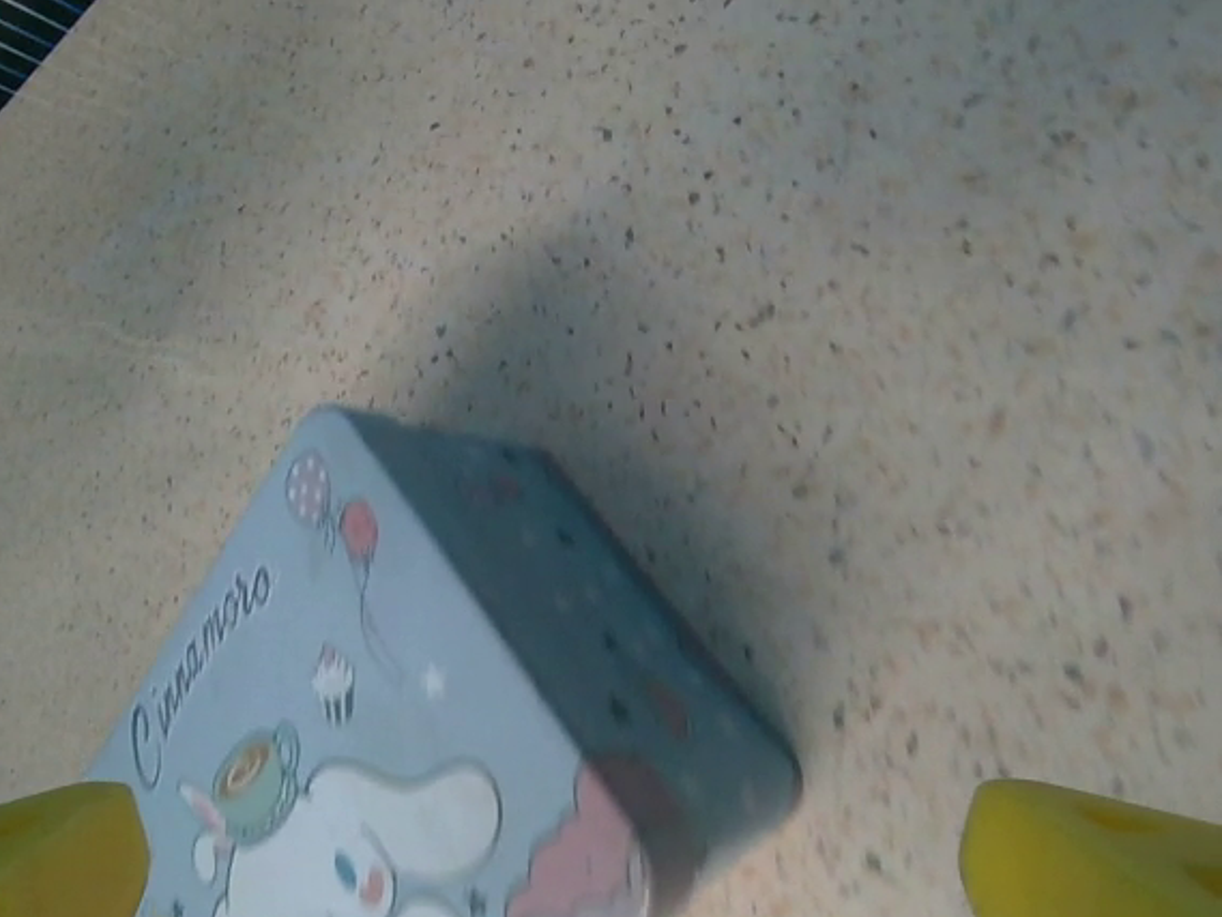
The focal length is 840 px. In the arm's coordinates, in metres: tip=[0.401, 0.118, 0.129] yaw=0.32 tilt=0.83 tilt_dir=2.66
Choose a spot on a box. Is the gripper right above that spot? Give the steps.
Box: at (471, 699)
Going straight down, the gripper lands at: (869, 705)
Gap right in the image ≈ -0.051 m
Gap up in the image ≈ 0.006 m
Image right, in the arm's axes = (cos(yaw), sin(yaw)) = (cos(0.32), sin(0.32)) = (0.949, 0.315)
Image up, in the arm's axes = (-sin(yaw), cos(yaw)) = (-0.315, 0.949)
Move = gap right × image right + gap up × image up = -0.051 × (0.949, 0.315) + 0.006 × (-0.315, 0.949) = (-0.050, -0.010) m
Target = tip + move = (0.401, 0.118) + (-0.050, -0.010) = (0.351, 0.108) m
Length of the move = √((-0.050)² + (-0.010)²) = 0.051 m
Lined up (within 0.02 m)? 0.051 ≥ 0.02, so no
